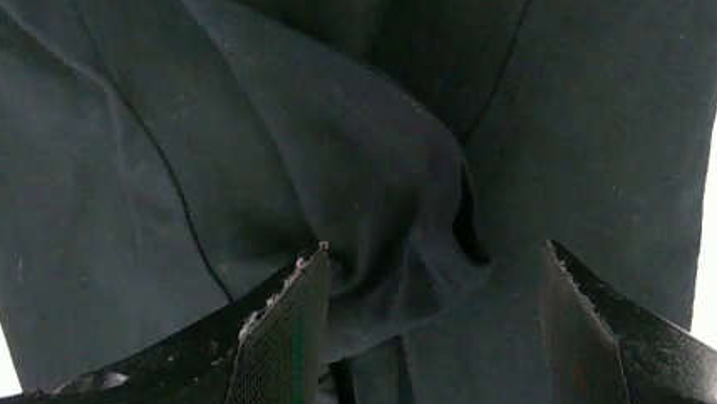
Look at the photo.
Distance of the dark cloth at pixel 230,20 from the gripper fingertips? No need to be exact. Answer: Around 76 mm to the dark cloth at pixel 230,20.
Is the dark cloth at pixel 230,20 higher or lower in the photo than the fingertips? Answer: The dark cloth at pixel 230,20 is higher in the photo.
